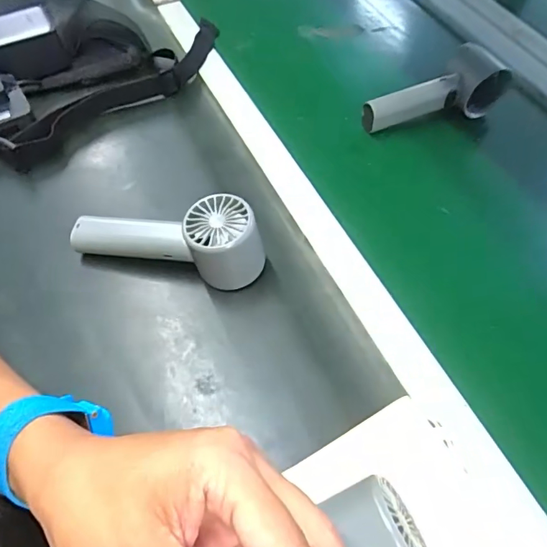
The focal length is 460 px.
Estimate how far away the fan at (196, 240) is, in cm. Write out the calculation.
Edge pixels: (77, 219), (263, 268)
Real size ≈ 15.6 cm
Size in pixels = √((263 − 77)² + (268 − 219)²) = 192 px
Depth = focal length × real size / size in pixels = 460 × 15.6 / 192 = 37.4 cm
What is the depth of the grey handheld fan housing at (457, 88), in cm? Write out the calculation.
Edge pixels: (369, 133), (496, 58)
Real size ≈ 15.7 cm
Size in pixels = √((496 − 369)² + (133 − 58)²) = 147 px
Depth = focal length × real size / size in pixels = 460 × 15.7 / 147 = 49.1 cm
